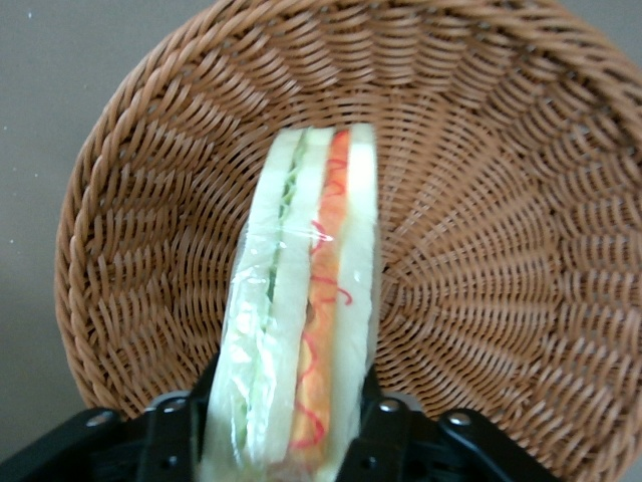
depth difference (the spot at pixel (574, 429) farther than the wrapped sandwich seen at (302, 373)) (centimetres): 7.3
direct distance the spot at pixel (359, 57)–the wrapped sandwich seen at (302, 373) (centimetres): 14.6
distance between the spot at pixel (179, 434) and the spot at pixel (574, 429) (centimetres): 19.9
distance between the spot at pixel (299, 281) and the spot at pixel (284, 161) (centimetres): 5.6
